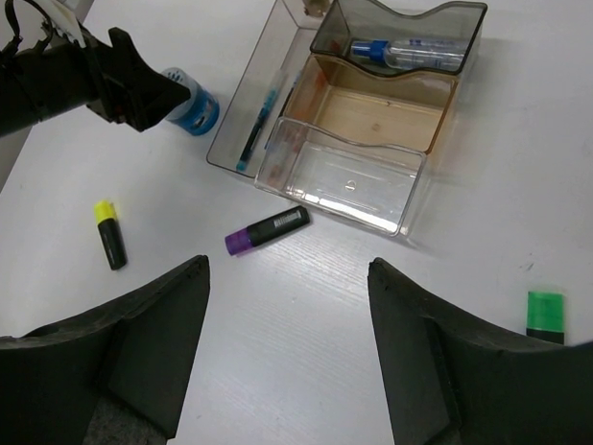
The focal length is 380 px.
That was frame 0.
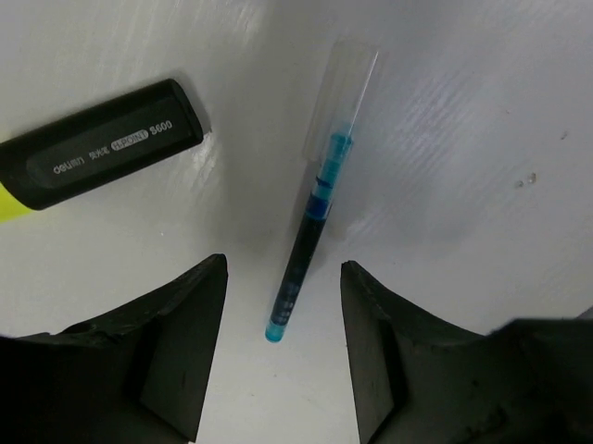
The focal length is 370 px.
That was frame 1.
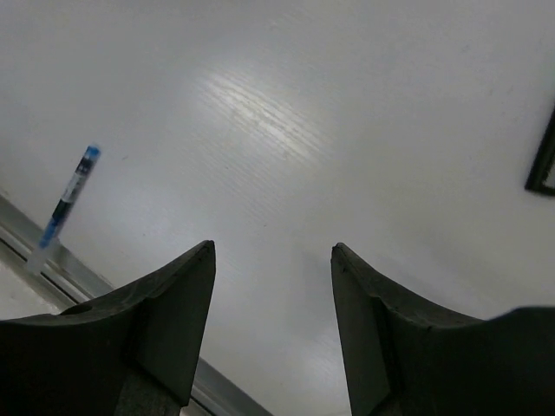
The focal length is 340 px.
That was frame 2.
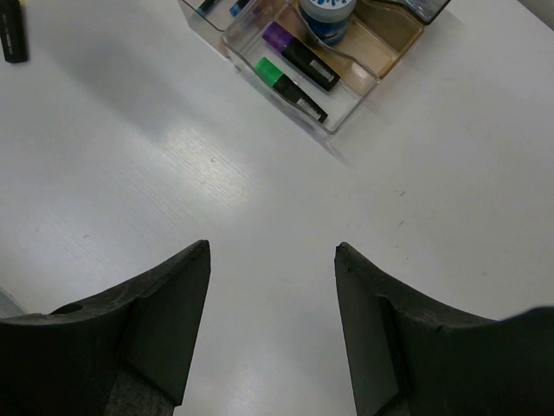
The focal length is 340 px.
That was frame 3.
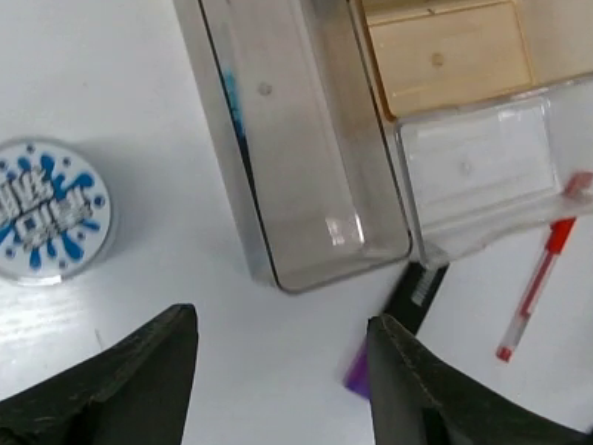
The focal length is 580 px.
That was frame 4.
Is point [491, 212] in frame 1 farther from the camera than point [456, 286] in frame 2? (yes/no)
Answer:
no
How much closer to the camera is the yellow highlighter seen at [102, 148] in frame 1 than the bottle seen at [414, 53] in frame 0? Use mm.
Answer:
274
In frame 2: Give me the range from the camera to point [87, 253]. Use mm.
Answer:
326
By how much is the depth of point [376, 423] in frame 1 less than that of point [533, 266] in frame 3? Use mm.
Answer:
333
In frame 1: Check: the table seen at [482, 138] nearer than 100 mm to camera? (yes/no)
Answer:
no
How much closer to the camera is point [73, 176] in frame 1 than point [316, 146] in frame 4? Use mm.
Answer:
229
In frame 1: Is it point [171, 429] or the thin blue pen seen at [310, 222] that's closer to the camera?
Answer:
point [171, 429]
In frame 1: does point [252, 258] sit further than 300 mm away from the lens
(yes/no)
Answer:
no
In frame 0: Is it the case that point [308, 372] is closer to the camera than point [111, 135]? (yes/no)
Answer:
yes
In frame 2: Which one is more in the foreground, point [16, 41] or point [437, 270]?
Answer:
point [437, 270]
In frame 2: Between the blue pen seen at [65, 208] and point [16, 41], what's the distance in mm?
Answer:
169
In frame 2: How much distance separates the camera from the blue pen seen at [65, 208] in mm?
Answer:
322
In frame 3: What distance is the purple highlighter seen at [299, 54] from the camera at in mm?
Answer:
402
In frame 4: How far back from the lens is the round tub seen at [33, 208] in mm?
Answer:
248
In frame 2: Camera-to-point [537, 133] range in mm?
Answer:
253
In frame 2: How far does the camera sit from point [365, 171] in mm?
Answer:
276
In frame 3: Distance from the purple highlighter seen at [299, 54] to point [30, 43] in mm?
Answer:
330
